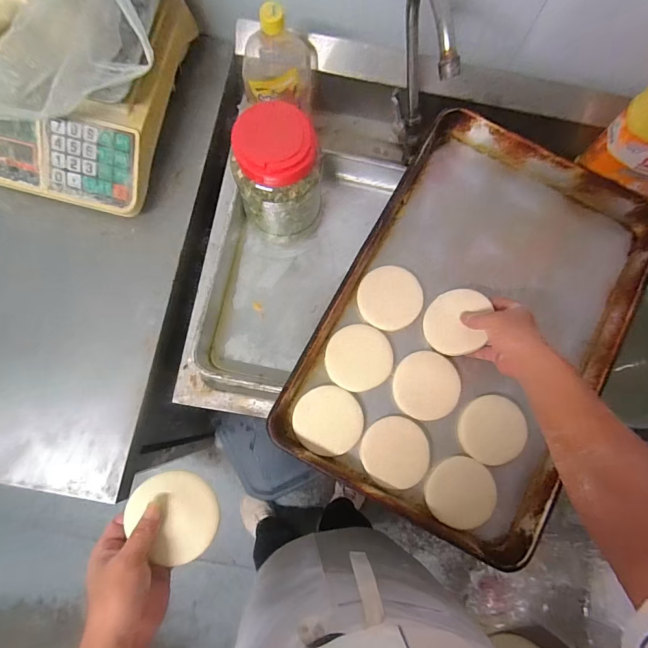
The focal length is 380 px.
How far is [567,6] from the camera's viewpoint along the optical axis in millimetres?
595

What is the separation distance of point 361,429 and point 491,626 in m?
1.306

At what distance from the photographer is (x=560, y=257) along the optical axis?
2.062ft

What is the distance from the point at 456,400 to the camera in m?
0.556

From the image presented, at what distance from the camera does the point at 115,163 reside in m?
0.614

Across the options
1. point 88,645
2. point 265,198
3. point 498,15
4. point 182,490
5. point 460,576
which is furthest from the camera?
point 460,576

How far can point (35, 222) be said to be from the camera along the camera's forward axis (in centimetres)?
66.2

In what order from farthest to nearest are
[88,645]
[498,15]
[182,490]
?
[498,15]
[182,490]
[88,645]

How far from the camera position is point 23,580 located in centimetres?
130.0

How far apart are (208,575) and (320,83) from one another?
4.696 feet

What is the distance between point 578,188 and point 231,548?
4.523 feet

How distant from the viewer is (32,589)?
1.293m

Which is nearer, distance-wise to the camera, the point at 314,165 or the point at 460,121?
the point at 314,165

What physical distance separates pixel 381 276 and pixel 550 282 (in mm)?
278

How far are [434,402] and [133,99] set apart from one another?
2.090 feet

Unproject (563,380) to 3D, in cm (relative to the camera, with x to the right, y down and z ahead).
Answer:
(27.1, 6.7, 41.7)

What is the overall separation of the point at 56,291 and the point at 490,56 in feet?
2.617

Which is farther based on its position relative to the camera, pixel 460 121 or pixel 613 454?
pixel 460 121

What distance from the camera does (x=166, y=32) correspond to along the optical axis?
641 millimetres

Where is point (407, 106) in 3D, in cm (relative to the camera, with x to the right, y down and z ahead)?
(14.1, -35.4, 67.3)

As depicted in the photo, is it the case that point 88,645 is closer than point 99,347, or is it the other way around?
point 88,645

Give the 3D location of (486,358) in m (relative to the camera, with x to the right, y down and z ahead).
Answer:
(0.245, 0.056, 0.562)

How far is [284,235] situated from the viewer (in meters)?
0.669
